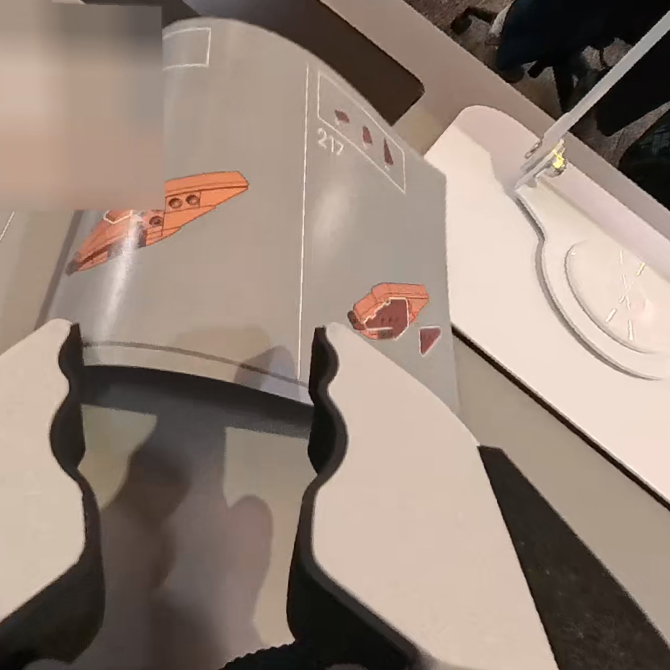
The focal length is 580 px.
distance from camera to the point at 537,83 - 240 centimeters.
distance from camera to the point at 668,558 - 26 centimeters.
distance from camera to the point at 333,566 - 7 centimeters.
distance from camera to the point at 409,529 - 8 centimeters.
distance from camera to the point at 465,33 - 242 centimeters.
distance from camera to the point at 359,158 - 21 centimeters.
